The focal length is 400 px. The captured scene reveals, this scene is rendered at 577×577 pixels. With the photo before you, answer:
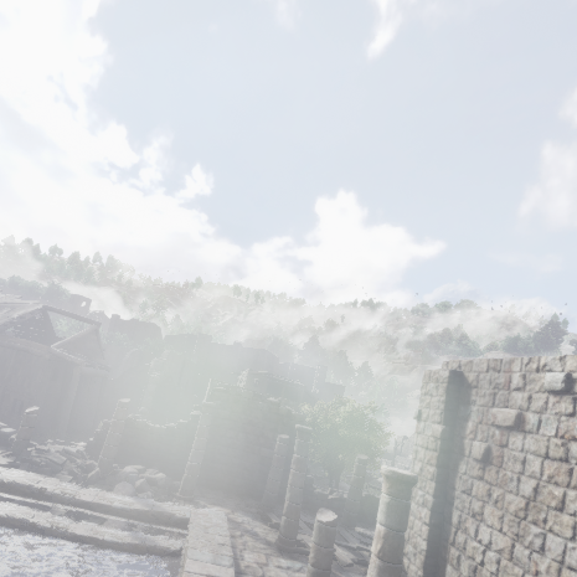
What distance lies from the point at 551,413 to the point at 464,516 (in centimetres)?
321

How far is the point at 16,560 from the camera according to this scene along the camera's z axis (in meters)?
8.11

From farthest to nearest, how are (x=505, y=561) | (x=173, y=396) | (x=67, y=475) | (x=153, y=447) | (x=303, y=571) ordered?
1. (x=173, y=396)
2. (x=153, y=447)
3. (x=67, y=475)
4. (x=303, y=571)
5. (x=505, y=561)

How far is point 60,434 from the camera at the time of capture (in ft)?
75.1

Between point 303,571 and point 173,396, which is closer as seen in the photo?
point 303,571

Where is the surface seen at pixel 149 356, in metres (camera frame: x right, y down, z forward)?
(-22.23, 11.22, 60.40)

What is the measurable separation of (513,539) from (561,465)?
1808mm

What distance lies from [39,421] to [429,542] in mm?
24616

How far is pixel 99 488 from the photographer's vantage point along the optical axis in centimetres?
1381

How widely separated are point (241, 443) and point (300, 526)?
5.03 m

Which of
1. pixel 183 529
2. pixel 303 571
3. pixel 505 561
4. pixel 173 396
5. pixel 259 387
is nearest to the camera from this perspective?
pixel 505 561

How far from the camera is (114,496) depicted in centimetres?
1258

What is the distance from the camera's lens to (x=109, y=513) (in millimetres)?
11739

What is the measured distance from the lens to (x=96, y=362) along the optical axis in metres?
26.8

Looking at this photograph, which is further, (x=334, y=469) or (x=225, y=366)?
(x=225, y=366)

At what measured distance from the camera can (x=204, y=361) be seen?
60175mm

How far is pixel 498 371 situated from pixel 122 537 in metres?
11.3

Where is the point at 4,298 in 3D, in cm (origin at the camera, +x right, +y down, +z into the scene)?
(-2233, 96, 2938)

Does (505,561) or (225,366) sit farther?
(225,366)

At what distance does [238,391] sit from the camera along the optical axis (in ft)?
63.0

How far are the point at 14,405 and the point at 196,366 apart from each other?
34.6 meters

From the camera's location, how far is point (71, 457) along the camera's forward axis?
14906 mm

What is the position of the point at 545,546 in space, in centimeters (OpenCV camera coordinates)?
(454, 466, 705)
